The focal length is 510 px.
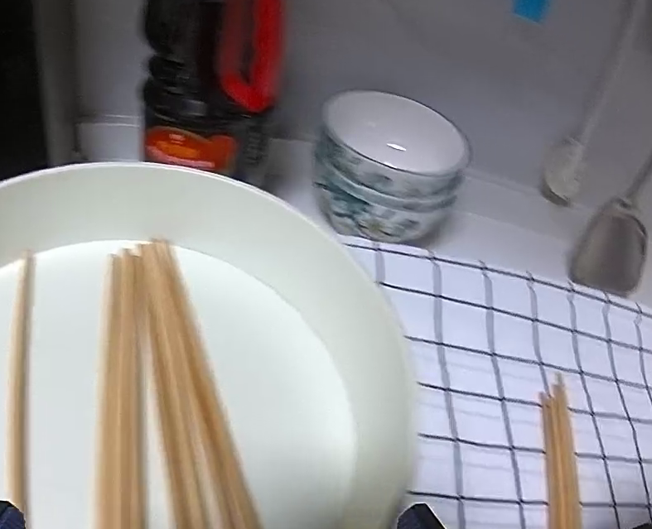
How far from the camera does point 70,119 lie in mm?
395

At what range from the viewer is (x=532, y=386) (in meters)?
0.362

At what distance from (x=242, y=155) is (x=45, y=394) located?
21.2 cm

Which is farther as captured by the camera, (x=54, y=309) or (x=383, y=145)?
(x=383, y=145)

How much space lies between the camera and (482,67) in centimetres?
42.9

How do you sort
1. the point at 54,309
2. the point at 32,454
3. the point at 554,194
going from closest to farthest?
the point at 32,454 < the point at 54,309 < the point at 554,194

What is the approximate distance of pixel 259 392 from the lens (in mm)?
267

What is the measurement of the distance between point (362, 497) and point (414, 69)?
0.357 m

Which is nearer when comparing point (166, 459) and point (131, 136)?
point (166, 459)

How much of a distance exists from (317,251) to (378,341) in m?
0.066

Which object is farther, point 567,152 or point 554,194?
point 554,194

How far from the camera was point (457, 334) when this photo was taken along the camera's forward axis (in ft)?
1.233

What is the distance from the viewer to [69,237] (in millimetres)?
305

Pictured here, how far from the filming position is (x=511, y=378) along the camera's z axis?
362 millimetres

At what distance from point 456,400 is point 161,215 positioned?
231 mm

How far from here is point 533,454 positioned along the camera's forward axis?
1.040 ft

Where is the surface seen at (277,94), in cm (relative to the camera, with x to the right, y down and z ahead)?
(-3.6, -15.2, 43.8)

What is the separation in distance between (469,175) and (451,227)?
0.060 metres

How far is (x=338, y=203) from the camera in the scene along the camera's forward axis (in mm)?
393

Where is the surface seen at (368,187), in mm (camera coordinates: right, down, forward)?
(32, -56, 368)

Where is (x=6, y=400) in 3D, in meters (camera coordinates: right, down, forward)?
(-0.165, 0.066, 0.220)

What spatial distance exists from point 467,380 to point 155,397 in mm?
217

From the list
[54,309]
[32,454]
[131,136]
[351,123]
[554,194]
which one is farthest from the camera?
[554,194]
